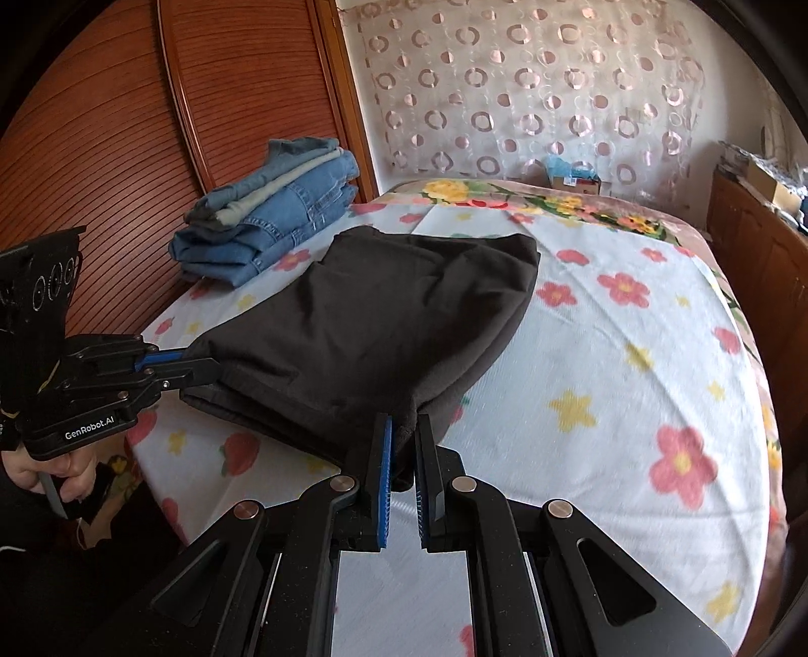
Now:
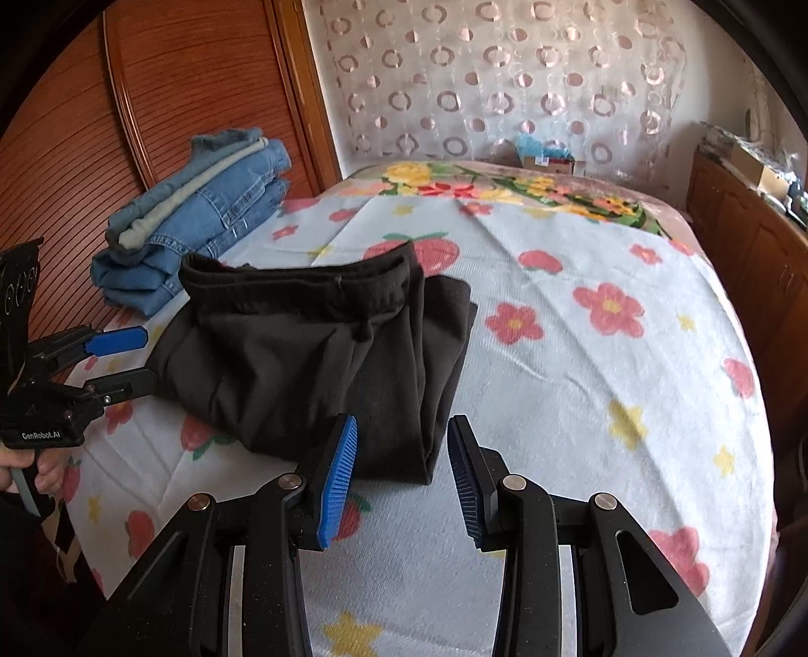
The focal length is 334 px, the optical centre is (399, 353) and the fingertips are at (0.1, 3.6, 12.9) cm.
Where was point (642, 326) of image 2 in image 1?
[648, 301]
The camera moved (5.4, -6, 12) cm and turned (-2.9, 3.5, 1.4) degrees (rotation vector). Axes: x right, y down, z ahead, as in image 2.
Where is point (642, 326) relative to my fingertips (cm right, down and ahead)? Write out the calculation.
In image 1: (648, 301)
Lens distortion: too large to triangulate
Estimated depth ≈ 17.2 cm
Right of the camera ≈ 15.7 cm
Down from the camera ≈ -1.8 cm
From the fingertips = (right, down, depth) - fingertips = (15.7, -1.8, 17.2) - (0.1, 3.6, 12.9) = (15.6, -5.4, 4.3) cm
Between the fingers? no
